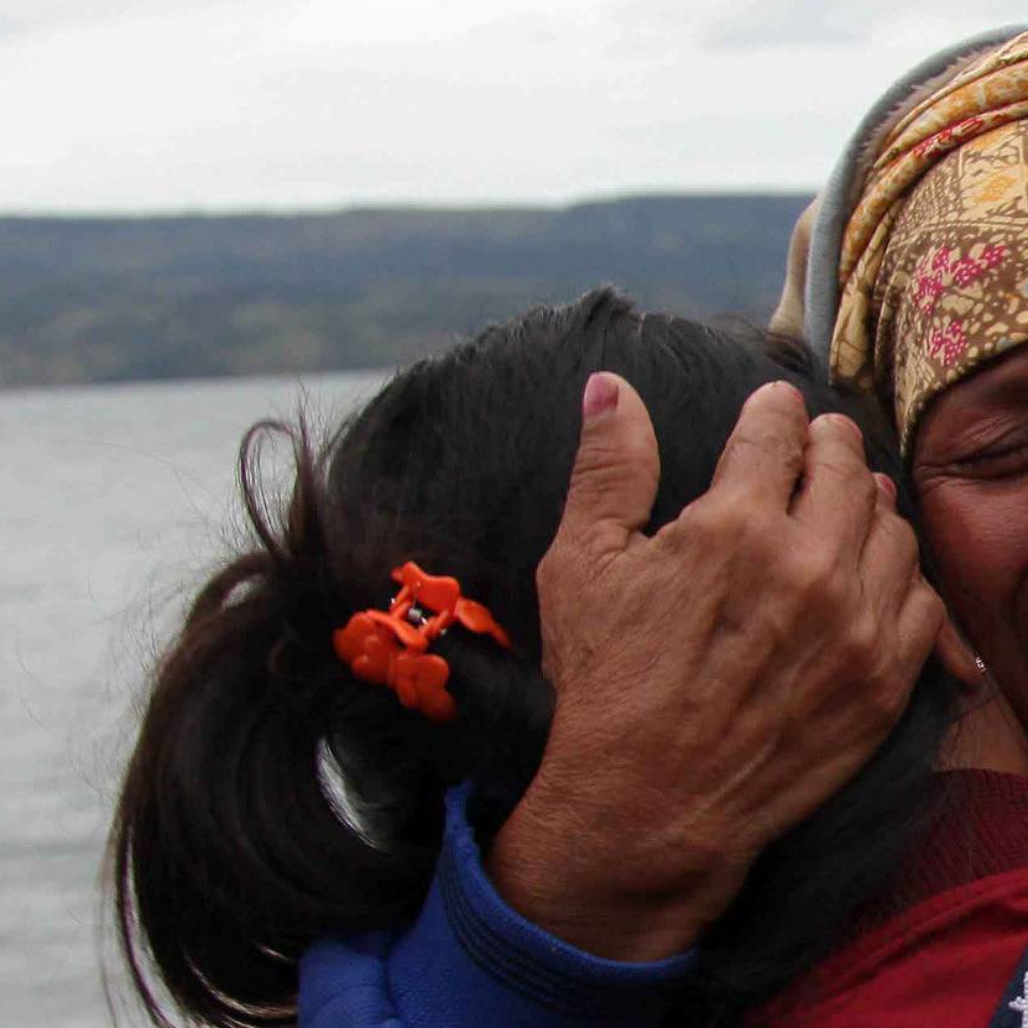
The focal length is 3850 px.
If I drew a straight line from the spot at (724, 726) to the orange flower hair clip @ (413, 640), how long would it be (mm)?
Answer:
Roughly 103 millimetres in a straight line.
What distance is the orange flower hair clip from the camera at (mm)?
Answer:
Roughly 1174 millimetres.
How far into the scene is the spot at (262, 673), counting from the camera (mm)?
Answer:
The camera is 1238 millimetres from the spot at (262, 673).
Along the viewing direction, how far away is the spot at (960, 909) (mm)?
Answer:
Close to 1139 millimetres.
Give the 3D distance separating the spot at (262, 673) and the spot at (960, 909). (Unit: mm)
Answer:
About 259 millimetres apart.
